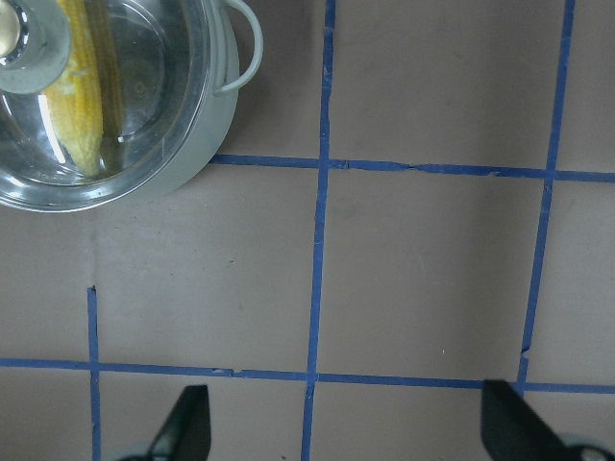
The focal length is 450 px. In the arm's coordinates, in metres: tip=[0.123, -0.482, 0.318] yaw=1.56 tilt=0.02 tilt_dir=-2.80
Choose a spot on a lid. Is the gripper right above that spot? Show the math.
Lid: at (103, 77)
Where the gripper would land: (323, 256)
Error right in the picture ~ -0.197 m
Error up in the picture ~ 0.177 m
Picture right, in the arm's axes = (cos(yaw), sin(yaw)) = (cos(1.56), sin(1.56)) = (0.011, 1.000)
Picture up, in the arm's axes = (-sin(yaw), cos(yaw)) = (-1.000, 0.011)
Move = error right * picture right + error up * picture up = -0.197 * (0.011, 1.000) + 0.177 * (-1.000, 0.011) = (-0.179, -0.195) m
Target = tip + move = (0.123, -0.482) + (-0.179, -0.195) = (-0.056, -0.677) m
Distance to move = sqrt((-0.179)**2 + (-0.195)**2) = 0.265 m
Lined up (within 0.02 m)? 0.265 >= 0.02, so no
